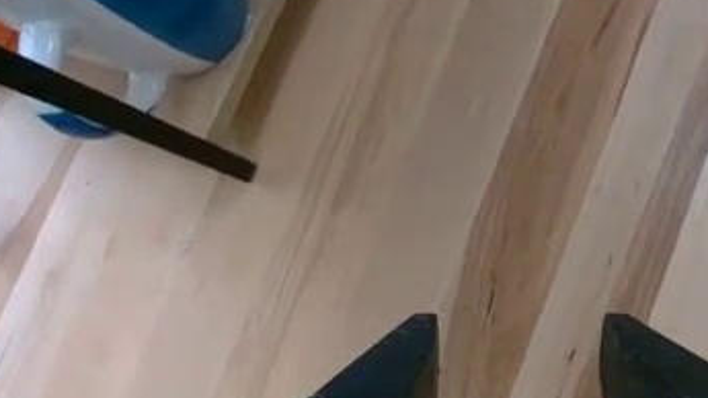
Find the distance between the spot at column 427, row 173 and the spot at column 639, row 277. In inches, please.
4.3 inches
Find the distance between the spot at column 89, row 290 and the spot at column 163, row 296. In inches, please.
1.7 inches
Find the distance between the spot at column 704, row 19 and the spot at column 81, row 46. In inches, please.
10.2 inches
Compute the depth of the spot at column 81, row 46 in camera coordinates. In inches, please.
10.2 inches
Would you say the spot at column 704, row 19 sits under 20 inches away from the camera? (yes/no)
Yes
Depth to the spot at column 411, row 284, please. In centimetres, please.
30.8 centimetres
